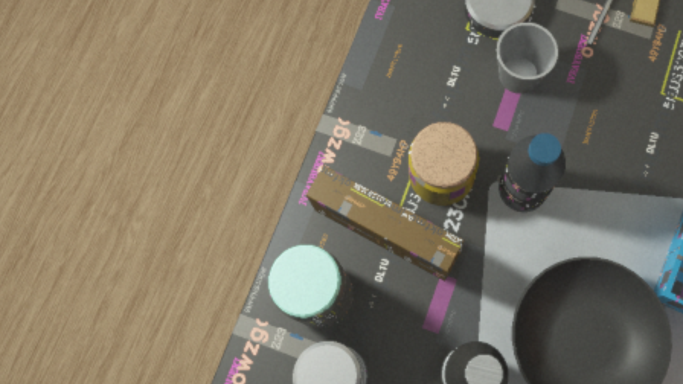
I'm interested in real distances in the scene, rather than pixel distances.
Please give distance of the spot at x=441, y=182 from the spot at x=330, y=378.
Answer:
~0.23 metres.
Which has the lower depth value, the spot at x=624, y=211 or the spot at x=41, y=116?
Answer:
The spot at x=624, y=211.
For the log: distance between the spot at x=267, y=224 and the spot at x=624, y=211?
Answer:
~0.89 metres.
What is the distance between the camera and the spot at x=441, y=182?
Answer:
~0.87 metres.
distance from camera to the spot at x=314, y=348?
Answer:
~0.82 metres.
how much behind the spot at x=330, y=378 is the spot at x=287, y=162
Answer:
~0.91 metres.
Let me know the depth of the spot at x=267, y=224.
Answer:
~1.69 metres.
